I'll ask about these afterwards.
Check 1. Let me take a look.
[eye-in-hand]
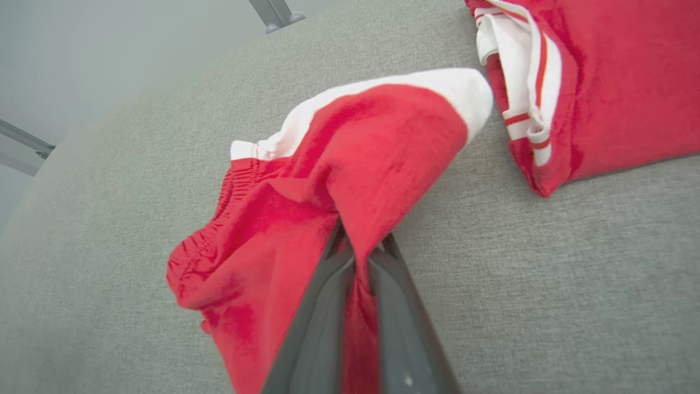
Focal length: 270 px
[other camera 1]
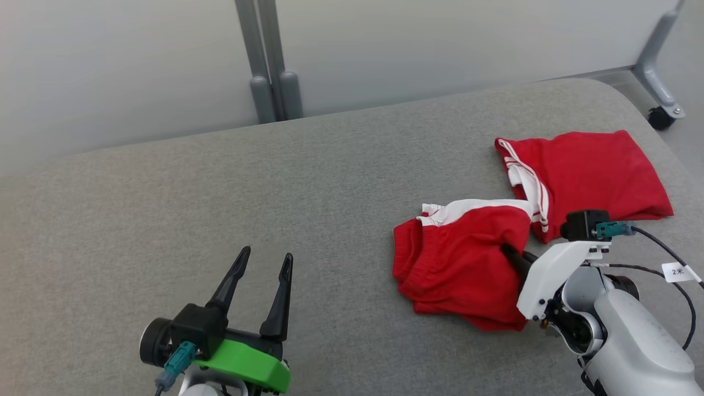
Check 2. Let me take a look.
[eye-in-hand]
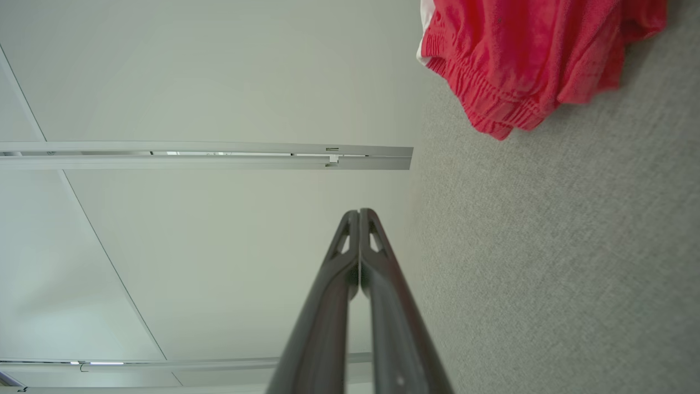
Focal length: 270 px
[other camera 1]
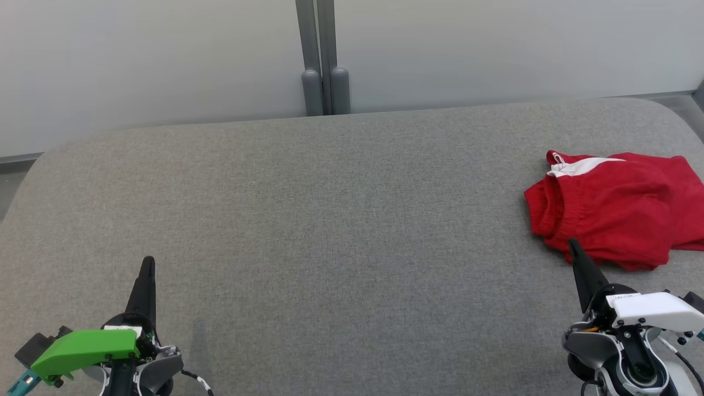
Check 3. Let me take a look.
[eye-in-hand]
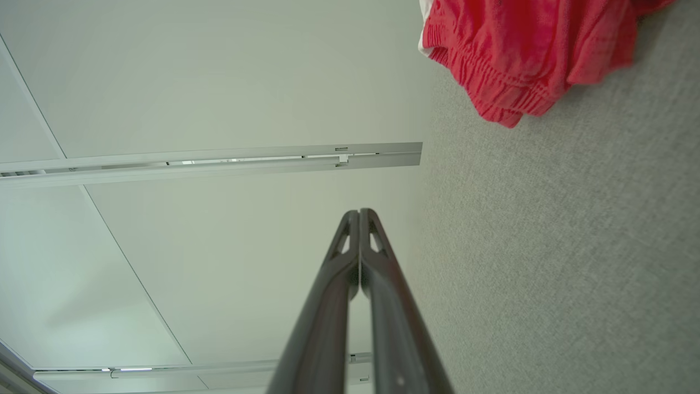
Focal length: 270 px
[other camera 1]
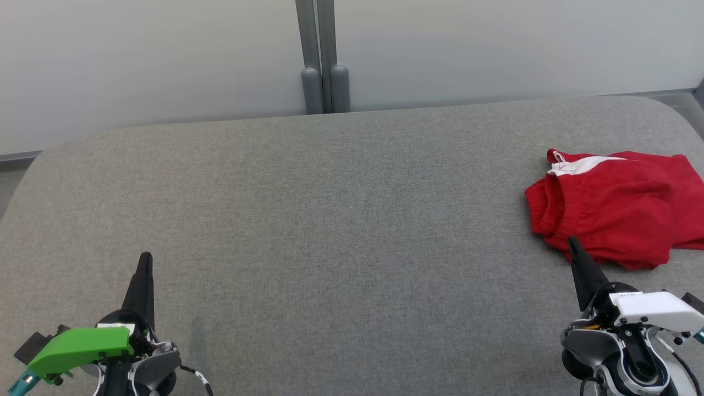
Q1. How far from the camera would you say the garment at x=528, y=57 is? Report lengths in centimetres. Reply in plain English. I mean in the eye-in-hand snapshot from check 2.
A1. Looks like 12 cm.

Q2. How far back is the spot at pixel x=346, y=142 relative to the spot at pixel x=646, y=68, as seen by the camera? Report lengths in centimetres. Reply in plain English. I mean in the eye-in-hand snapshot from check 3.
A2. Roughly 67 cm.

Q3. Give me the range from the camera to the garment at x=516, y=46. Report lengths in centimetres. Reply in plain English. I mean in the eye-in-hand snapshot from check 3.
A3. Somewhere near 12 cm.

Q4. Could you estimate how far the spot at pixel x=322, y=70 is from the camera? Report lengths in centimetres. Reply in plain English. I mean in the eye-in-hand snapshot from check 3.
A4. It's roughly 67 cm from the lens.

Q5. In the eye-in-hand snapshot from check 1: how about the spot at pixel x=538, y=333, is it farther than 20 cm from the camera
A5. nope

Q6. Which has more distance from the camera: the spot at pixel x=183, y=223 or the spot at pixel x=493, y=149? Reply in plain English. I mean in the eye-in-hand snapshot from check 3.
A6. The farther one is the spot at pixel x=183, y=223.

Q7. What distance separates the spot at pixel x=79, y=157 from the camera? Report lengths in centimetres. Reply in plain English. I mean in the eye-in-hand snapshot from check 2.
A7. Maybe 76 cm.

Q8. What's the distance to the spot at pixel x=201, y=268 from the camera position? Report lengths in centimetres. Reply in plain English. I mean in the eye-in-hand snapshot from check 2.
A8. 101 cm from the camera.

